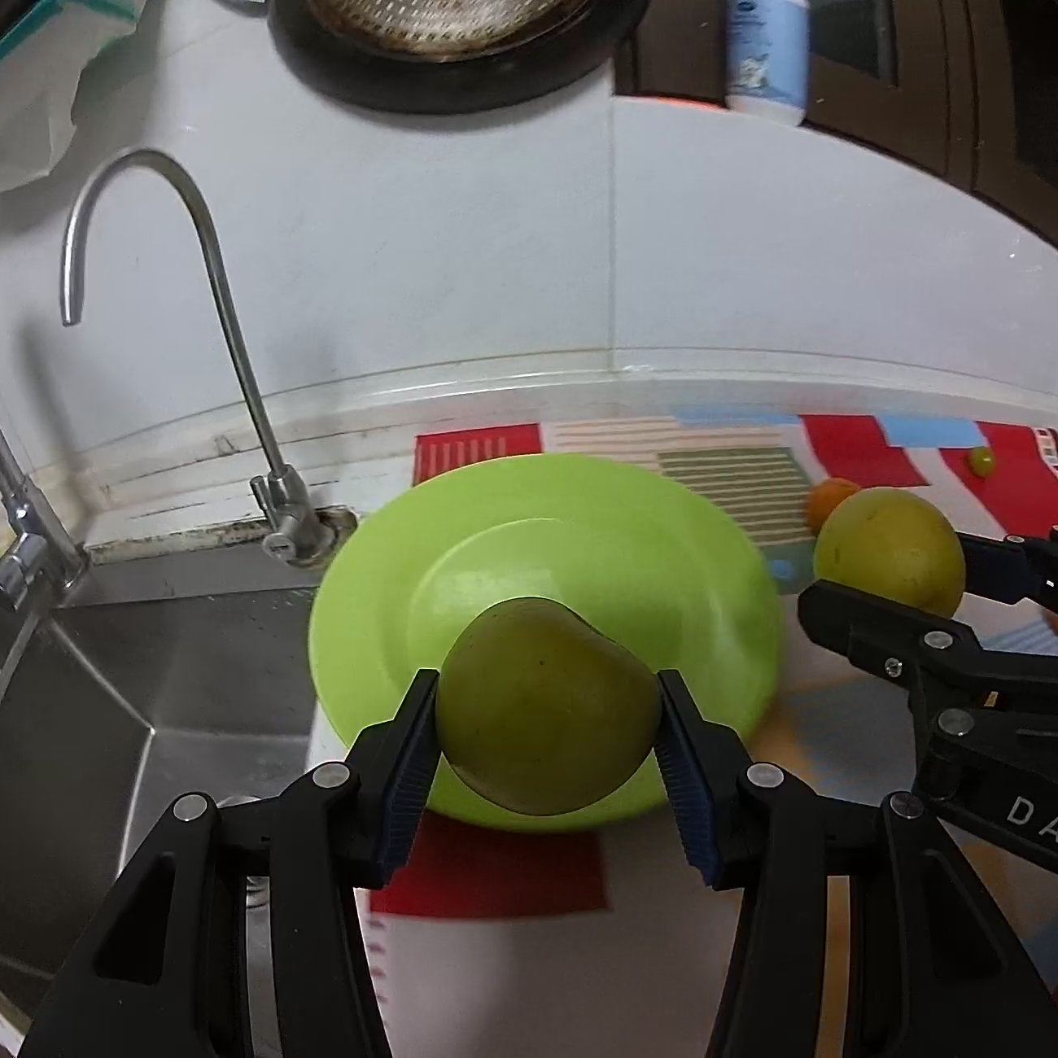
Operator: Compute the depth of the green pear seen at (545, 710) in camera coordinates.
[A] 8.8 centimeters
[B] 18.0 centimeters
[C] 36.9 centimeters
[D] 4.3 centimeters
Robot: [A] 8.8 centimeters
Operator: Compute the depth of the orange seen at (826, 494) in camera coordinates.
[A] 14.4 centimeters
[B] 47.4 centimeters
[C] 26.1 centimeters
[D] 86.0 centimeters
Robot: [C] 26.1 centimeters
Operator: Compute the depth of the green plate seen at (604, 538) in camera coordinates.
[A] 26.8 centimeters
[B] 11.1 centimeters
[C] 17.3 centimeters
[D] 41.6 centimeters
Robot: [A] 26.8 centimeters
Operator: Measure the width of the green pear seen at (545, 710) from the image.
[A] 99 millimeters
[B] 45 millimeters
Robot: [B] 45 millimeters
